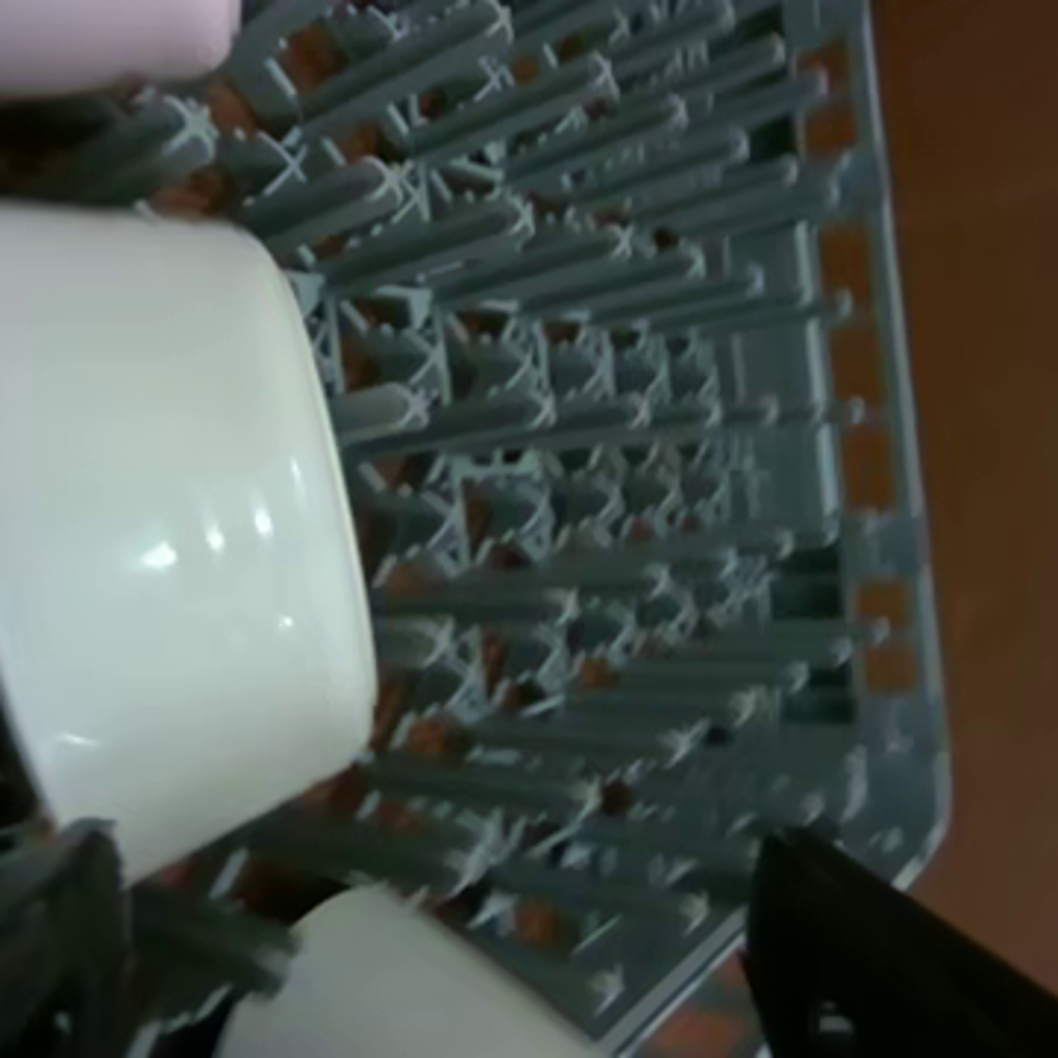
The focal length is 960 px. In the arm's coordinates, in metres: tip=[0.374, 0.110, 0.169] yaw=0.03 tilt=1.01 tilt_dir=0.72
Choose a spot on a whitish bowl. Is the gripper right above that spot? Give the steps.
Whitish bowl: at (136, 559)
Spot straight below the gripper: (102, 810)
Error right in the picture ≈ 0.000 m
Error up in the picture ≈ 0.035 m
Picture right, in the arm's axes = (cos(yaw), sin(yaw)) = (cos(0.03), sin(0.03)) = (1.000, 0.030)
Picture up, in the arm's axes = (-sin(yaw), cos(yaw)) = (-0.030, 1.000)
Move = error right × picture right + error up × picture up = 0.000 × (1.000, 0.030) + 0.035 × (-0.030, 1.000) = (-0.001, 0.035) m
Target = tip + move = (0.374, 0.110) + (-0.001, 0.035) = (0.373, 0.145) m
Distance to move = √((-0.001)² + 0.035²) = 0.035 m
Lined up (within 0.02 m)? 0.035 ≥ 0.02, so no
